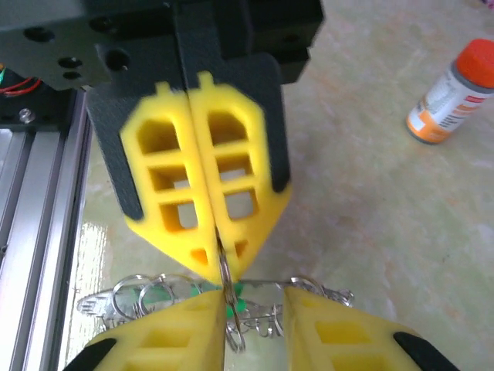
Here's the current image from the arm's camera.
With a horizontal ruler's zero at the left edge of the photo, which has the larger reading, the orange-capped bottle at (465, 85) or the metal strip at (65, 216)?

the orange-capped bottle

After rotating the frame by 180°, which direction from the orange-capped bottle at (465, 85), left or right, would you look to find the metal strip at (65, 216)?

right

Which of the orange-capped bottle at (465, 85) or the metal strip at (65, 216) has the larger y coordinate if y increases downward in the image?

the metal strip

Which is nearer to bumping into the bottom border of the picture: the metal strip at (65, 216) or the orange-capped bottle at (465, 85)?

the metal strip

